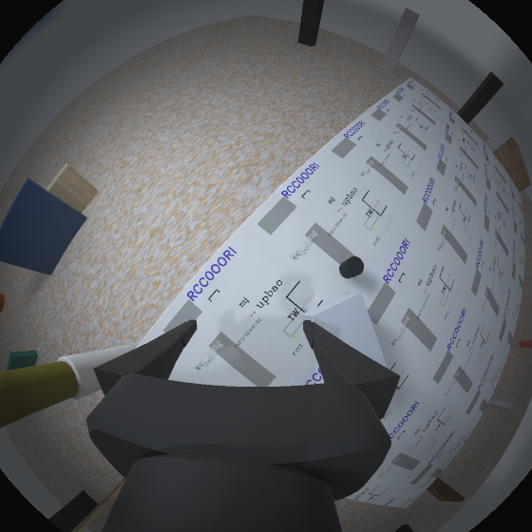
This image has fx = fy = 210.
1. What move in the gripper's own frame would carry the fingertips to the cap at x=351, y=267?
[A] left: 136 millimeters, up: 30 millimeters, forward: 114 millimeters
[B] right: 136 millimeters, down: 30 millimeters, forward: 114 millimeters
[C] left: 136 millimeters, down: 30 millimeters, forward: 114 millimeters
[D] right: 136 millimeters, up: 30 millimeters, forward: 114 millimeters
D
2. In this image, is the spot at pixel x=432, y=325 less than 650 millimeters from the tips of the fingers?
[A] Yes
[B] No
A
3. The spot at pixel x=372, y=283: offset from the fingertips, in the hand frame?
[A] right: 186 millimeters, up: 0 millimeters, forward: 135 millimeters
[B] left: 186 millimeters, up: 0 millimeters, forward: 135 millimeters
A
